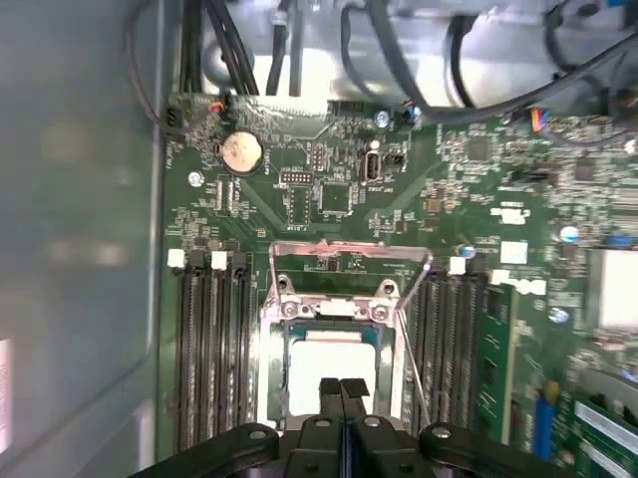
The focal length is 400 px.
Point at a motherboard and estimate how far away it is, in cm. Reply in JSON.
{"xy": [344, 238], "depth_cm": 20.8}
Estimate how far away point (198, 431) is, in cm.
20.8
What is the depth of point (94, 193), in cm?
14.4
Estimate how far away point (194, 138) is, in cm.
20.5
